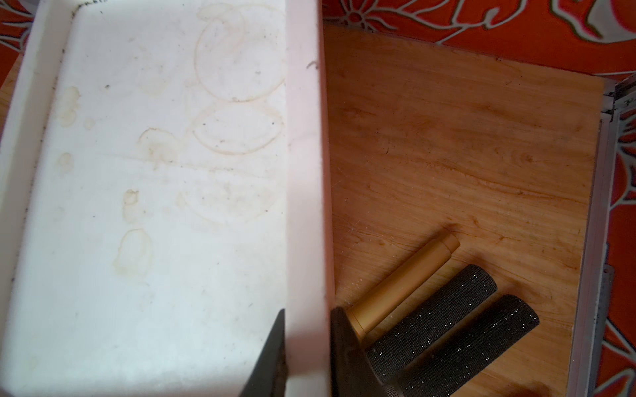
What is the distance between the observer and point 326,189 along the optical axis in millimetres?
93

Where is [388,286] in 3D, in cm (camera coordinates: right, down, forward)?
(11.0, 12.2, 32.0)

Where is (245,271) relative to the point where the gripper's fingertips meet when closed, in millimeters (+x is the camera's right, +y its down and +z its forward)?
(-33, -16, 13)

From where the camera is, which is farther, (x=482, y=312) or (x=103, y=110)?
(x=482, y=312)

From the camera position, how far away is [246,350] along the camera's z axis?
10.3 centimetres

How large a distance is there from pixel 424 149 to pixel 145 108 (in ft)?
1.185

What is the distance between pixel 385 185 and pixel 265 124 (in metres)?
0.275

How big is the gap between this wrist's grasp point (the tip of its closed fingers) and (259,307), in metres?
0.028

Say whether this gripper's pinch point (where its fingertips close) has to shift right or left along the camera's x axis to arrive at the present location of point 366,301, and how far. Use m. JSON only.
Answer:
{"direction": "right", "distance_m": 0.077}

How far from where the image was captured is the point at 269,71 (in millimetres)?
126

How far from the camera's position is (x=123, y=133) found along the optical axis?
0.420ft

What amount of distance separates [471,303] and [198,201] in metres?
0.346

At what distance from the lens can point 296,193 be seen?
9.2 cm

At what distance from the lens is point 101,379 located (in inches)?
4.05

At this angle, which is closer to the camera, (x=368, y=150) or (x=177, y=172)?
(x=177, y=172)

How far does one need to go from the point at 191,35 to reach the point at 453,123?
1.237 ft

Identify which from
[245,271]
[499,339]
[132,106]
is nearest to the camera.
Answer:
[245,271]

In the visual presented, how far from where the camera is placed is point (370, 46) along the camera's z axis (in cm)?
40.2

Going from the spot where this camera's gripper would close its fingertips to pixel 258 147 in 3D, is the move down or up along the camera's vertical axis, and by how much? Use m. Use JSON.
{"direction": "up", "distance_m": 0.074}

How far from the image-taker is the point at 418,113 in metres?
0.371

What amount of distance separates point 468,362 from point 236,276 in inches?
13.19

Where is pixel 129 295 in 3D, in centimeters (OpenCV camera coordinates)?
(-9.0, 4.6, 11.0)

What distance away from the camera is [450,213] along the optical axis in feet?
1.109

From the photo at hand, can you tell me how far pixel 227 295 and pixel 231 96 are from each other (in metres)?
0.099

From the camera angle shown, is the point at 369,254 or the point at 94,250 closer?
the point at 94,250

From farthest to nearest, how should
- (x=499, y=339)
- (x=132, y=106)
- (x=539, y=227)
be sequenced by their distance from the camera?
(x=539, y=227) > (x=499, y=339) > (x=132, y=106)

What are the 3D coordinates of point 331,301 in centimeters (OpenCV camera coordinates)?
(0.7, 3.8, 8.5)
